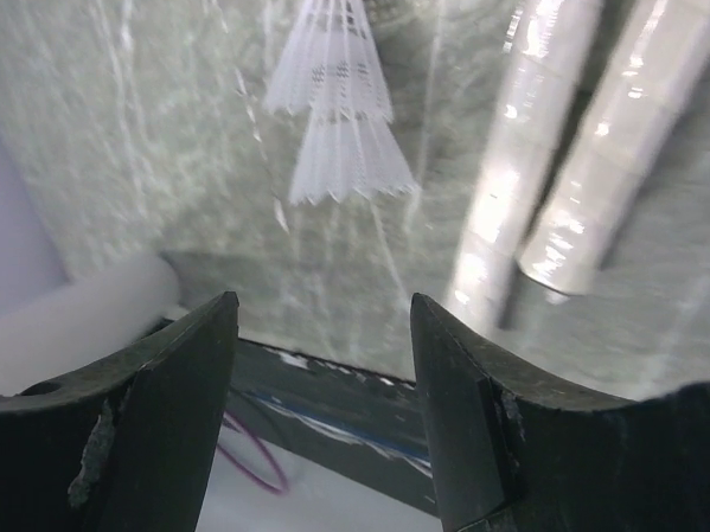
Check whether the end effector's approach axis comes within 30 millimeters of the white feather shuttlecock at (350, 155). Yes.
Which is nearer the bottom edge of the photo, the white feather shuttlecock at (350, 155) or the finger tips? The finger tips are nearer the bottom of the photo than the white feather shuttlecock at (350, 155).
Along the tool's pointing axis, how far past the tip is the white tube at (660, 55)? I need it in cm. Approximately 5.3 centimeters.
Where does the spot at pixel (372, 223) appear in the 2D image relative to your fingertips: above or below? The spot at pixel (372, 223) appears above the fingertips in the 2D image.
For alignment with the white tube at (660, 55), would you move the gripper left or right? Pretty sure it's right.
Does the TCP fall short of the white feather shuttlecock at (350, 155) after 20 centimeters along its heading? No.
